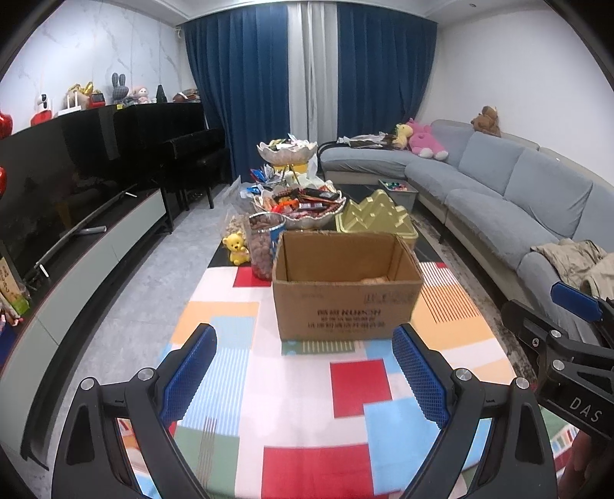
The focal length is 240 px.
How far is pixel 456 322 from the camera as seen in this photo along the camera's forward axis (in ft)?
1.419

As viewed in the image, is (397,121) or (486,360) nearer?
(486,360)

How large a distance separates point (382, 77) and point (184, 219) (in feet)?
8.768

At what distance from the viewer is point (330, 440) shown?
0.881 feet

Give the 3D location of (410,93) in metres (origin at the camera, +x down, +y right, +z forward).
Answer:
(-2.033, 1.285, 2.111)

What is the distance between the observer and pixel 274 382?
1.170 ft

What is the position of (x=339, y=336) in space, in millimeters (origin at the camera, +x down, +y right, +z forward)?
(137, 64, 409)

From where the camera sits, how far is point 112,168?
119.6 cm

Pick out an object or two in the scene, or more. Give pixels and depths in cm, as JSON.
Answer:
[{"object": "open cardboard box", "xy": [345, 303], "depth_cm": 35.2}, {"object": "two-tier white bowl stand", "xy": [299, 207], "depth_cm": 65.2}, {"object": "grey corner sofa", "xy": [499, 191], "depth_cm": 128.9}, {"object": "gold mountain-shaped tin", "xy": [374, 216], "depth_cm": 53.8}]

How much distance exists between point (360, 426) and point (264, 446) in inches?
5.70

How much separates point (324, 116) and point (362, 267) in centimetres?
253.1

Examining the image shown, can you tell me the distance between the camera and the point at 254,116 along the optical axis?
2.262 m

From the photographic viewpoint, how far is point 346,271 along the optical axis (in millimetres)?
498

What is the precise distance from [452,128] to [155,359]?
10.188ft

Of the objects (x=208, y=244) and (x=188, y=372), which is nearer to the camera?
(x=188, y=372)

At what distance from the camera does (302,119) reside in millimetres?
2334

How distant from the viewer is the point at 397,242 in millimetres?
438

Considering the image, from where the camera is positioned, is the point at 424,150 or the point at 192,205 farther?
the point at 192,205
